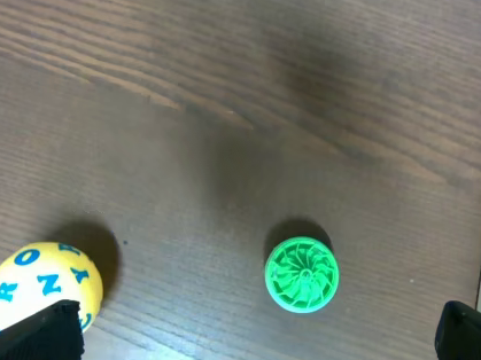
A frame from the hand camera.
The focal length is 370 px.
If the green disc seen at column 301, row 271 is struck on the side facing toward the yellow ball seen at column 48, row 274, which way does it get knocked from the camera's view, right or left?
1. right 2. left
Answer: 1
Which direction, right or left as seen in the image, should the yellow ball seen at column 48, row 274 be nudged to get it farther from the green disc seen at column 301, row 271?
1. left 2. right
Answer: 1
